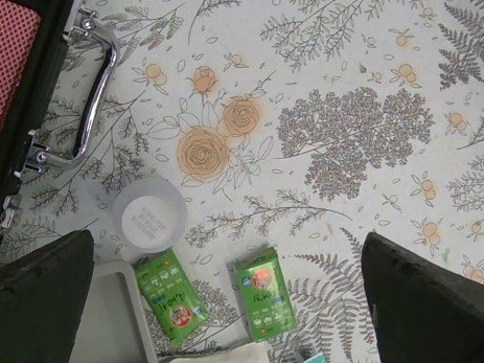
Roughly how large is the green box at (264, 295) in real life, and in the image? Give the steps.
Physical span ≈ 6.0 cm
Edge pixels: (254, 260), (275, 335)
Span in the image = √((275 - 254)² + (335 - 260)²) = 78 px
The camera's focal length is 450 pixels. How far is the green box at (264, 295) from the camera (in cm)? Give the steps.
Depth = focal length · physical span / span in the image = 450 · 6.0 / 78 = 34.6 cm
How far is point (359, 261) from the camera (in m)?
0.365
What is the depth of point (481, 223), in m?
0.379
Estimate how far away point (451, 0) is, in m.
0.368
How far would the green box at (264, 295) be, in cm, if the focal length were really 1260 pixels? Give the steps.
Depth = focal length · physical span / span in the image = 1260 · 6.0 / 78 = 96.9 cm
